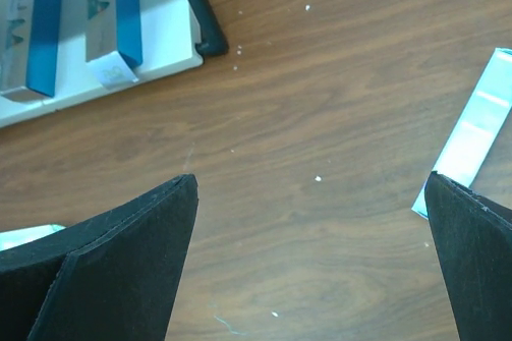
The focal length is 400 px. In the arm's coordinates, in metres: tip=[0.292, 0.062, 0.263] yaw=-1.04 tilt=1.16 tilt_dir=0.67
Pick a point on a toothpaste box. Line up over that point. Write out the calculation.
Toothpaste box: at (114, 37)
Where the gripper would land: (395, 219)
Gap right in the picture ≈ -0.289 m
Gap up in the picture ≈ 0.200 m
Picture right, in the arm's axes = (cos(yaw), sin(yaw)) = (cos(-1.04), sin(-1.04)) = (0.506, -0.862)
Picture up, in the arm's axes = (-sin(yaw), cos(yaw)) = (0.862, 0.506)
Move = gap right · picture right + gap up · picture up = -0.289 · (0.506, -0.862) + 0.200 · (0.862, 0.506) = (0.026, 0.350) m
Goal = tip + move = (0.292, 0.062) + (0.026, 0.350) = (0.318, 0.412) m
Distance to move = √(0.026² + 0.350²) = 0.351 m
Lined up already (within 0.02 m)? 0.351 ≥ 0.02, so no
